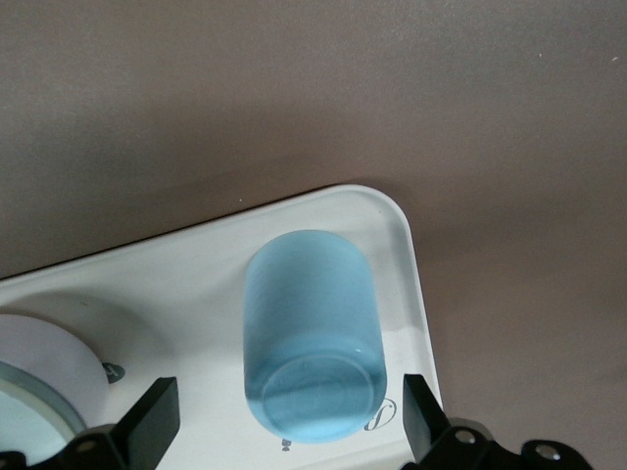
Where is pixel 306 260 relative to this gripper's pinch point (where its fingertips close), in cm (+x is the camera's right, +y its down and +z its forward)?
(0.5, -5.2, 1.9)

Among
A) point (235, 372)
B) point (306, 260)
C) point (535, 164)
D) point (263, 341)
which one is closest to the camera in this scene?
point (263, 341)

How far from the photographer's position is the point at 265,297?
17.1 centimetres

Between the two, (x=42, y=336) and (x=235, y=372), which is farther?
(x=235, y=372)

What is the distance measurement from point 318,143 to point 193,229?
0.268 feet

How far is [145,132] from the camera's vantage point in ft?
0.611

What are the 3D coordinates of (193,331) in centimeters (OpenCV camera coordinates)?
(-7.5, 5.6, 23.0)

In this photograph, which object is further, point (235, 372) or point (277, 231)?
point (235, 372)

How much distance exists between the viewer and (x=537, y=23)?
182mm

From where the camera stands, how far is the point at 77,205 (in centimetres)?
19.7

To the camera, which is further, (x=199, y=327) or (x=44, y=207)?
(x=199, y=327)

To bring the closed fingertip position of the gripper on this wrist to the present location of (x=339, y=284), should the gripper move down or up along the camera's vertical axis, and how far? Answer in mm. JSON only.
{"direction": "up", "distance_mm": 42}

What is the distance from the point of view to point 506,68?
0.189 meters

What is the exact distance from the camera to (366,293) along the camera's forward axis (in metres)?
0.185

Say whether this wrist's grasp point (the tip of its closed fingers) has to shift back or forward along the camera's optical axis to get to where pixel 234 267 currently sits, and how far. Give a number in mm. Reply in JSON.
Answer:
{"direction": "forward", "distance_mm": 53}

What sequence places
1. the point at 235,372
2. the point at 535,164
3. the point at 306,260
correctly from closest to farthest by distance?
the point at 306,260, the point at 535,164, the point at 235,372

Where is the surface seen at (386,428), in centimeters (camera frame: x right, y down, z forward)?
(5.1, 13.7, 27.4)

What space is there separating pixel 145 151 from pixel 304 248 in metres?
0.093

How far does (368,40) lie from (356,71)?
1.5 centimetres

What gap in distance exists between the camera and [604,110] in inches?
7.91

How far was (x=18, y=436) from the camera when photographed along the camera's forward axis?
0.559 feet

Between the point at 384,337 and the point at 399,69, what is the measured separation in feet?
0.517

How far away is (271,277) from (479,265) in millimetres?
131

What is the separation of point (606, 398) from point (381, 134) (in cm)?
26.8

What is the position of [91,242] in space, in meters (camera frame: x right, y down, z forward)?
(-0.122, 0.002, 0.205)

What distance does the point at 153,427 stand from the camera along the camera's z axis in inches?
5.01

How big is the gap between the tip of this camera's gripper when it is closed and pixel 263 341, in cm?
2.9
